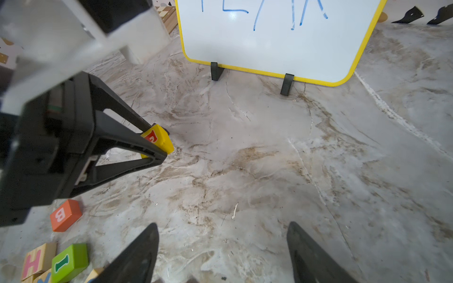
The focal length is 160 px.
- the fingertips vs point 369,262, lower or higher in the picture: higher
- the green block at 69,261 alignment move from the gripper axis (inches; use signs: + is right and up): [-7.3, -4.7]
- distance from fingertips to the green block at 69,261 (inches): 8.8
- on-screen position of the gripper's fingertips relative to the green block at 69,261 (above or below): above
